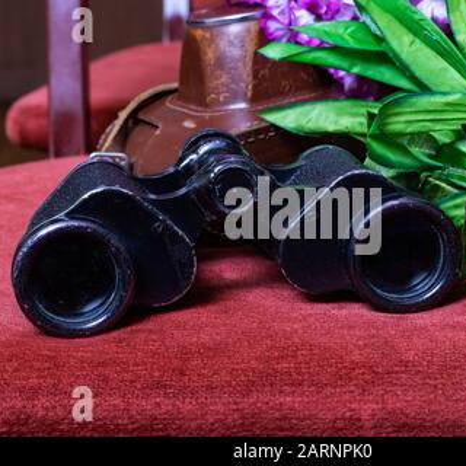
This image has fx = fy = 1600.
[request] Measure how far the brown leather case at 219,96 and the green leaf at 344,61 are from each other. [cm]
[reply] roughly 6.9 cm
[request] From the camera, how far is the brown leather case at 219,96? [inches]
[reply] Roughly 29.7 in from the viewpoint.
